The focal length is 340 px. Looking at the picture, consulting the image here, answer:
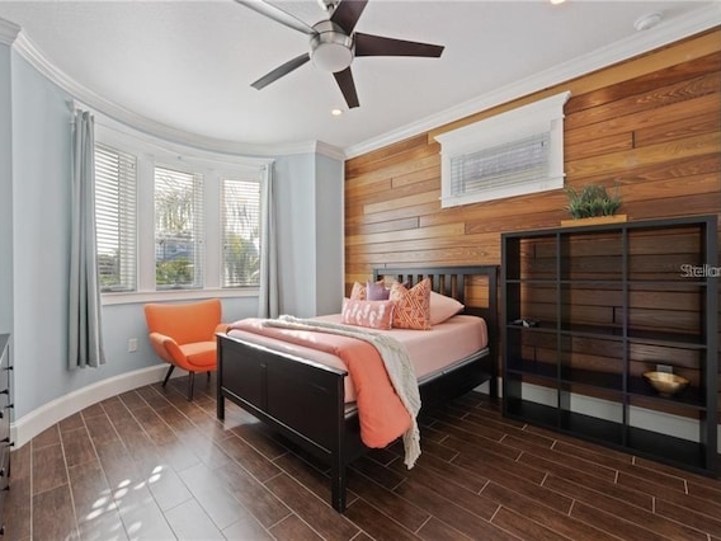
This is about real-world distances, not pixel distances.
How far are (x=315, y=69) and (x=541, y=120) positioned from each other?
2017 millimetres

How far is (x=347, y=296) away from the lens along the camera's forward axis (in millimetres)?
4883

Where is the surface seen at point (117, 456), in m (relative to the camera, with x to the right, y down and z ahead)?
(-1.63, 1.24, 2.21)

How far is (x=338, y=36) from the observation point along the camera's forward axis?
183cm

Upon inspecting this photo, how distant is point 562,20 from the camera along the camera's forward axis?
234cm

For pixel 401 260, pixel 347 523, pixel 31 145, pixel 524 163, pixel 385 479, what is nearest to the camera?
pixel 347 523

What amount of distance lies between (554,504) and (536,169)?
2.56 metres

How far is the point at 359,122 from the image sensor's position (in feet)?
12.7

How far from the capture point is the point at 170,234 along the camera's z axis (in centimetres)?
394

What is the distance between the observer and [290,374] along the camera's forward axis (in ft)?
6.89

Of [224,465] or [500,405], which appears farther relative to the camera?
[500,405]

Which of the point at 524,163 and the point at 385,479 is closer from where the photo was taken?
the point at 385,479

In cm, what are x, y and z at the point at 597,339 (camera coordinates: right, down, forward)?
(190, 56, 281)

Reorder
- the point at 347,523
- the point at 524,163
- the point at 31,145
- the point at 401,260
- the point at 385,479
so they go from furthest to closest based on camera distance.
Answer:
the point at 401,260, the point at 524,163, the point at 31,145, the point at 385,479, the point at 347,523

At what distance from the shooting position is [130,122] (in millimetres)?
3448

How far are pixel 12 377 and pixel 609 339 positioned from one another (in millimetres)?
4142

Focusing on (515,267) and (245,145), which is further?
(245,145)

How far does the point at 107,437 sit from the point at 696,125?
4.76 meters

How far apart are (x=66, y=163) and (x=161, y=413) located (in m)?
2.30

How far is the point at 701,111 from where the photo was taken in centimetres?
241

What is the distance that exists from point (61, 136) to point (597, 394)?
4.88 m

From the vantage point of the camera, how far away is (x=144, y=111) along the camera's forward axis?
3.38 meters

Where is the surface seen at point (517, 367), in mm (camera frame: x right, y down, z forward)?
(1300, 809, 2872)
